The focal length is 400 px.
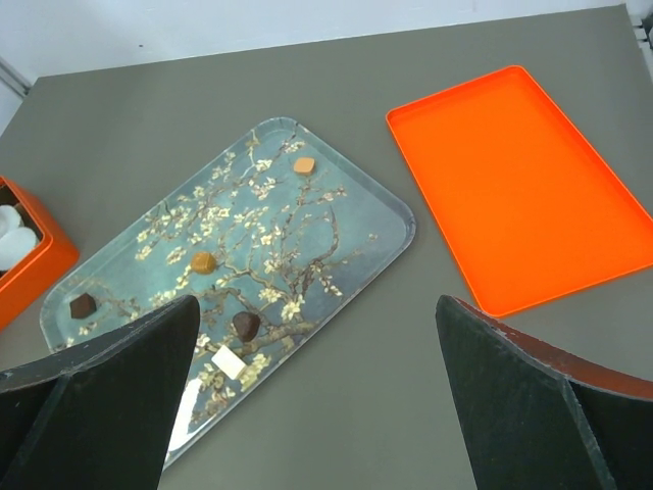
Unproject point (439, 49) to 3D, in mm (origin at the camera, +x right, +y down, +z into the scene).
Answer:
(176, -309, 617)

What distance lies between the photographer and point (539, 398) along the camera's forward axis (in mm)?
79

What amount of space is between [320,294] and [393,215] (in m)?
0.132

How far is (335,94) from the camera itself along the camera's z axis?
623mm

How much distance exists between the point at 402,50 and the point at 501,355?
643 mm

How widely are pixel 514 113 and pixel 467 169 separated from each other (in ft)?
0.363

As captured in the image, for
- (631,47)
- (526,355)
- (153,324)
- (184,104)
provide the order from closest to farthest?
(526,355), (153,324), (631,47), (184,104)

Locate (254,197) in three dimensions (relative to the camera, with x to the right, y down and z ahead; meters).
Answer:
(-0.100, -0.071, 0.558)

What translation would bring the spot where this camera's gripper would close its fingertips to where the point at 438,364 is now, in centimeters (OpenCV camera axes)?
(11.8, 9.9, 25.7)

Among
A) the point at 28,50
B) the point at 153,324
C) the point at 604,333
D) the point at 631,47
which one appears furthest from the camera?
the point at 28,50

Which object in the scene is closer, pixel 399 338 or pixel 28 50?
pixel 399 338

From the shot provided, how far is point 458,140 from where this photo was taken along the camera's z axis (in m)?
0.530

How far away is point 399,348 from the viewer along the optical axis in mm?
422

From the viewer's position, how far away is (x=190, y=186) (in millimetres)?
591

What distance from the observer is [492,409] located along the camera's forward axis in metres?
0.101

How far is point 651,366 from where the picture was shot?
365 mm

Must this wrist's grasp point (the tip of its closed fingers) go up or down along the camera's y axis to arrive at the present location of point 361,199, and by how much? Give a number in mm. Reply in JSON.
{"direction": "up", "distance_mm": 83}

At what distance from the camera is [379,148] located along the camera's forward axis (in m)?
0.553

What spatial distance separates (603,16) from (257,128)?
529 mm

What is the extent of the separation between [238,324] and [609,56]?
1.980 ft

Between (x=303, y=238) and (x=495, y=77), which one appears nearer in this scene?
(x=303, y=238)

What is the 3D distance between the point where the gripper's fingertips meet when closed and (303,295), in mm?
325

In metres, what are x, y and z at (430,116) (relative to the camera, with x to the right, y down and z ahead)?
(0.145, -0.184, 0.558)

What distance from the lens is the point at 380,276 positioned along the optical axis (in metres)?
0.465

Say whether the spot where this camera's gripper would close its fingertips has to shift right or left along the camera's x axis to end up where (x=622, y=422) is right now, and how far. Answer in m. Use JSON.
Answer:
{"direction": "right", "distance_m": 0.047}

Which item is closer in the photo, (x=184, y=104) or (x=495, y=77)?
(x=495, y=77)

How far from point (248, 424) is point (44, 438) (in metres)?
0.388
